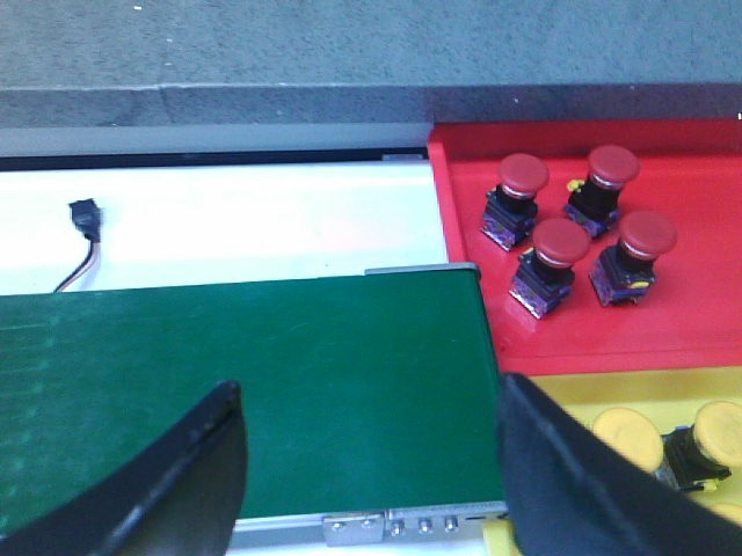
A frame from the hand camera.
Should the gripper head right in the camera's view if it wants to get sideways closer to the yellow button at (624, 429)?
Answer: yes
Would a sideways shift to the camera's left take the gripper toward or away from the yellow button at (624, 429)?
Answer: away from
